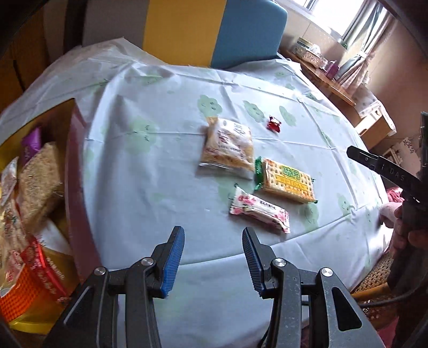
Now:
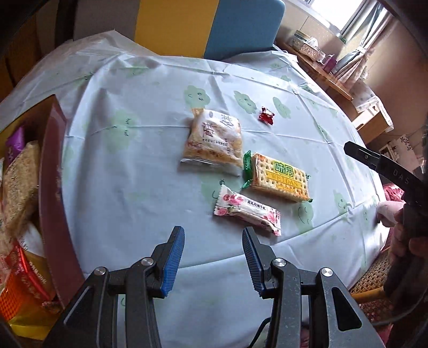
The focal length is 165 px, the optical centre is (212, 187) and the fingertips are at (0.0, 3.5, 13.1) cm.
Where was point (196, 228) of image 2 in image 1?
[213, 226]
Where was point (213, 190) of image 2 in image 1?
[229, 192]
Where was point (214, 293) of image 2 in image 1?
[220, 290]
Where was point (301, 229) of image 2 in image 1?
[307, 228]
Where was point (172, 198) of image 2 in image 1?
[192, 198]
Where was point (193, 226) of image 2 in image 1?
[210, 224]
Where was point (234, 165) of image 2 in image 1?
[247, 169]
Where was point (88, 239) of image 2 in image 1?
[110, 236]
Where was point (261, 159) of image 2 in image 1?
[271, 164]
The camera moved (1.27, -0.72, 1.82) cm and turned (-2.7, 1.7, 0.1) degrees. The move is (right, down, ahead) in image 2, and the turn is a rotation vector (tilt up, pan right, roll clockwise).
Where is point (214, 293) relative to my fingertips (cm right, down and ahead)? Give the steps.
Match in image 1: (220, 290)
Lens distortion: too large to triangulate
Depth ≈ 13.5 cm
Right of the camera ≈ 0.2 cm
Down from the camera ≈ 10.3 cm
From the fingertips = (right, down, depth) - fingertips = (0.2, 10.3, 13.5) - (0.0, 3.5, 13.1) = (0.2, 6.8, 0.4) cm
If I closed now, would that point be between the fingertips? no
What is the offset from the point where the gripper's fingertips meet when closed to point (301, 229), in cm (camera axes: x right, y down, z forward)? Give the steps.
Match in image 1: (307, 228)
Lens distortion: too large to triangulate
Depth ≈ 19.5 cm
Right of the camera ≈ 12.1 cm
Down from the camera ≈ 5.8 cm
From the fingertips = (right, down, depth) - fingertips = (12.1, 5.8, 19.5) - (0.0, 3.5, 13.1) = (12.1, 2.3, 6.4) cm
If I closed now, would that point be between the fingertips? no
